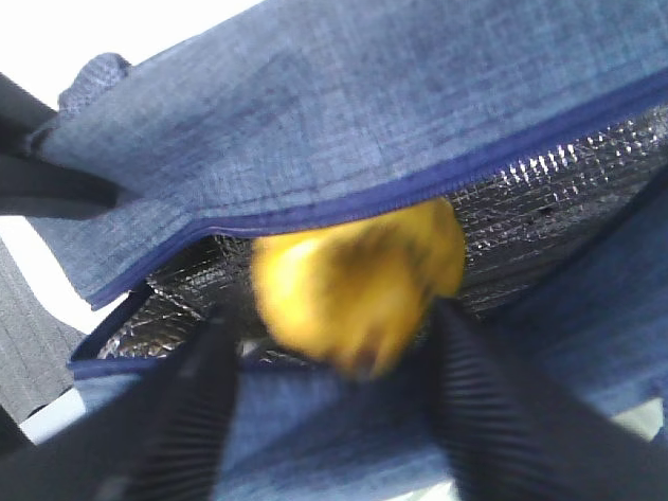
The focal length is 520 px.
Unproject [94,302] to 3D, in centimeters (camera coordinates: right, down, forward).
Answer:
(-7.1, 1.5, 15.7)

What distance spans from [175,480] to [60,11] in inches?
14.87

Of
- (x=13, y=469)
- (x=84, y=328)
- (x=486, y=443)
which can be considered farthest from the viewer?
(x=84, y=328)

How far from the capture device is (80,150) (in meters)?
0.127

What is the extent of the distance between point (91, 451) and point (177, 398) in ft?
0.050

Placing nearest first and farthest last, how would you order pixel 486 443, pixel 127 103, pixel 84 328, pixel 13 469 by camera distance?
pixel 13 469
pixel 486 443
pixel 127 103
pixel 84 328

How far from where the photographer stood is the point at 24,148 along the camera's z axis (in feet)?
0.414

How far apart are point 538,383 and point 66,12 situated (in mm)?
391

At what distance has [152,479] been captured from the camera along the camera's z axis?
6.7 centimetres

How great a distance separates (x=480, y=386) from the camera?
8.9 cm

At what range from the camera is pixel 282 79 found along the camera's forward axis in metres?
0.111

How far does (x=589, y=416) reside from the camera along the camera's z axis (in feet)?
0.247

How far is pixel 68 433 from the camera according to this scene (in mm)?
72

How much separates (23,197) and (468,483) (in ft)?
0.376

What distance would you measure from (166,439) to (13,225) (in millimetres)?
366

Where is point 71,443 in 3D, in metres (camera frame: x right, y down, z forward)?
(-0.034, 0.025, 0.070)

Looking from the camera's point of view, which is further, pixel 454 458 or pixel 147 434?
pixel 454 458

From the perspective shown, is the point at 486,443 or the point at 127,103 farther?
the point at 127,103

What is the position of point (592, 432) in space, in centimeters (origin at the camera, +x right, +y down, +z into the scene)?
(3.5, 2.4, 7.1)

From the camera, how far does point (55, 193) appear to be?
0.421ft

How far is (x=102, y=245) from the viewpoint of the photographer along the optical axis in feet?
0.494

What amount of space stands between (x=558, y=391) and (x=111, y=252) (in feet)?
0.400

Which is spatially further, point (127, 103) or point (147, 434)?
point (127, 103)
